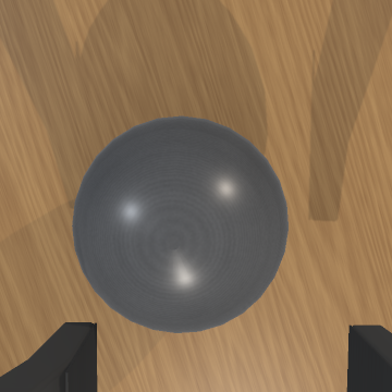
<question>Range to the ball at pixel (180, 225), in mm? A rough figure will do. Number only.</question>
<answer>118</answer>
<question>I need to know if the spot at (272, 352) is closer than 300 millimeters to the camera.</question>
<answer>Yep</answer>
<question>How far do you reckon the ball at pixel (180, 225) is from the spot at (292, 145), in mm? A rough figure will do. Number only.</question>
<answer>79</answer>
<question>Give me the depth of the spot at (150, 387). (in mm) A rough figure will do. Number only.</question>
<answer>192</answer>
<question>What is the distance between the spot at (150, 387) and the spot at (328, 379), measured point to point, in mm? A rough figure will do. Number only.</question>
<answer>70</answer>
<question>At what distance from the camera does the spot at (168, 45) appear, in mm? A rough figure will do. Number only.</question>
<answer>179</answer>
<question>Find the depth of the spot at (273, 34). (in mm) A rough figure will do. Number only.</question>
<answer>178</answer>
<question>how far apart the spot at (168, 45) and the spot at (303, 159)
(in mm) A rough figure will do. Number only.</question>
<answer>66</answer>
